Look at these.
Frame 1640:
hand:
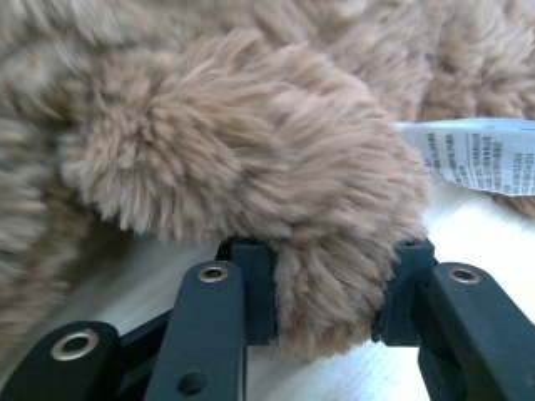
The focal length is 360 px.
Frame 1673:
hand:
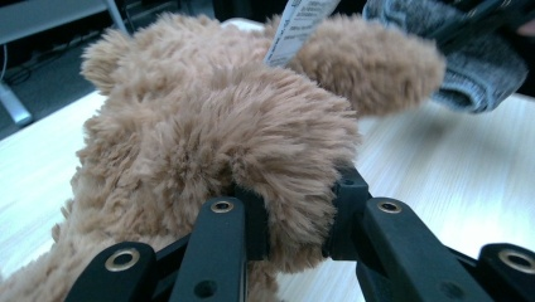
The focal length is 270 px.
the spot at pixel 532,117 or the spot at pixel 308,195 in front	The spot at pixel 308,195.
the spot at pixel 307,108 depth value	0.09 m.
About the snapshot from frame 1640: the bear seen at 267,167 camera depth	0.08 m.
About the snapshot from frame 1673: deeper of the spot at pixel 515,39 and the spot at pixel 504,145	The spot at pixel 504,145.
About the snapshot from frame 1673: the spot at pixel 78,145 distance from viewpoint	0.33 m.
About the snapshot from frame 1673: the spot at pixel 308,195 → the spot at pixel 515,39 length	0.25 m.
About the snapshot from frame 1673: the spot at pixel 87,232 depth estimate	0.09 m.
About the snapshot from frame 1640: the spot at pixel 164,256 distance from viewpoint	0.12 m.
